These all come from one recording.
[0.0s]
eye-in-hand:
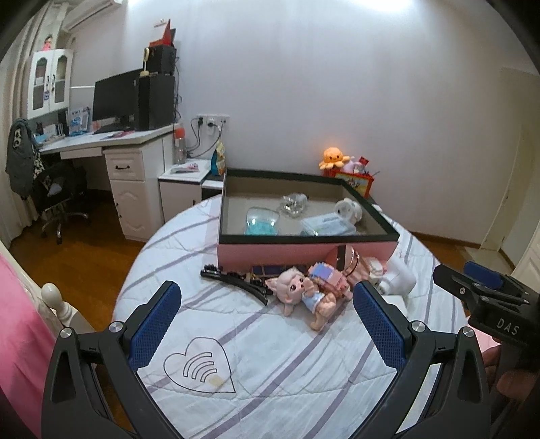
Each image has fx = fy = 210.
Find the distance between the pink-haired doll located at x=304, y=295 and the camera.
I'd estimate 8.5 in.
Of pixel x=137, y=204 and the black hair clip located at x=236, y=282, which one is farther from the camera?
I think pixel x=137, y=204.
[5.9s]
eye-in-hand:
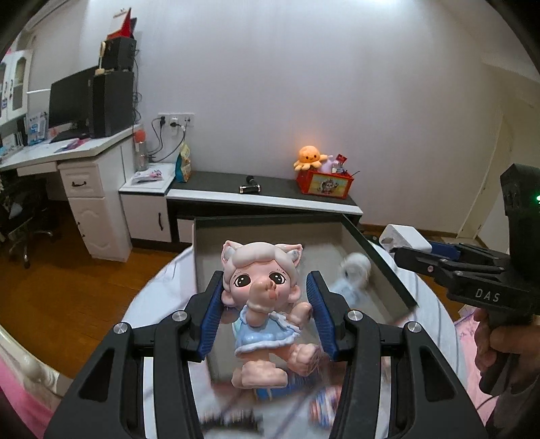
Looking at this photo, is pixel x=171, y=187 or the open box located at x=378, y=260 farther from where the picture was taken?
Pixel x=171, y=187 is more distant.
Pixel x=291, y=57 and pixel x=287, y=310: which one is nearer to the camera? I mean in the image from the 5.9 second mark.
Going with pixel x=287, y=310.
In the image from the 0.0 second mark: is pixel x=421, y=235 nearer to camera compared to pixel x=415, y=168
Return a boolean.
False
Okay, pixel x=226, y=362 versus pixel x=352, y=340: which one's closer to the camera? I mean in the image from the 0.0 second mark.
Looks like pixel x=226, y=362.
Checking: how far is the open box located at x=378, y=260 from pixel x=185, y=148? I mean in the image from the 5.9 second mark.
Roughly 46.5 in in a straight line.
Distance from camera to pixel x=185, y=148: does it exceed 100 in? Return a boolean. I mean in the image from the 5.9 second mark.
False
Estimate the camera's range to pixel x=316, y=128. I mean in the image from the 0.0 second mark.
Around 52.6 in.
